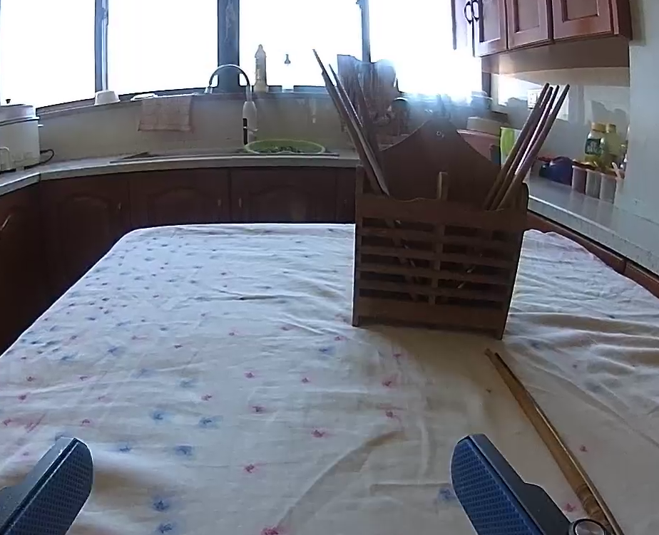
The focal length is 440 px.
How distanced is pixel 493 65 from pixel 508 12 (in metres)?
0.603

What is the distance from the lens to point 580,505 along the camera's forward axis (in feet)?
0.614

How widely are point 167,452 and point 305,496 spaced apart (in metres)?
0.082

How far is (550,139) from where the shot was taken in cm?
161.8

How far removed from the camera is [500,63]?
5.887 feet

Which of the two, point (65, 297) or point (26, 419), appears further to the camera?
point (65, 297)

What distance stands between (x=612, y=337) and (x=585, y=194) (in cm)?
94.2

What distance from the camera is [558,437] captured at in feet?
0.799

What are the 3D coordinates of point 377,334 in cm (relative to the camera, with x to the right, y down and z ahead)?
(4.1, 5.6, 37.0)

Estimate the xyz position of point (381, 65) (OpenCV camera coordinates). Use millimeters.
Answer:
(240, -858, 1733)

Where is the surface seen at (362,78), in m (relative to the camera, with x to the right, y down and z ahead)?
(0.154, -0.780, 1.697)

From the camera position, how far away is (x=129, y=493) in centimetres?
18.2

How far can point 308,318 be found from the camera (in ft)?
1.293

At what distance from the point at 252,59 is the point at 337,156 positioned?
2.747 feet

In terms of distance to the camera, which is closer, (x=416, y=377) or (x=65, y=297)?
(x=416, y=377)

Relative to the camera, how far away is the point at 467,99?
1973 millimetres

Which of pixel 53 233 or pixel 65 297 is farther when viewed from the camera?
pixel 53 233

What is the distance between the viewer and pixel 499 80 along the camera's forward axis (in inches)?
79.98

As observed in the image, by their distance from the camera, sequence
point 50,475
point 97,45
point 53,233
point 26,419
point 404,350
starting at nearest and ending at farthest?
point 50,475 < point 26,419 < point 404,350 < point 53,233 < point 97,45

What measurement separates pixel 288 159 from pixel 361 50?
98.8 centimetres

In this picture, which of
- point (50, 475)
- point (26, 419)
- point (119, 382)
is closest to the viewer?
point (50, 475)

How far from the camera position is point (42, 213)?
4.417 feet

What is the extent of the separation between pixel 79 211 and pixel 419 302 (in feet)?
4.560
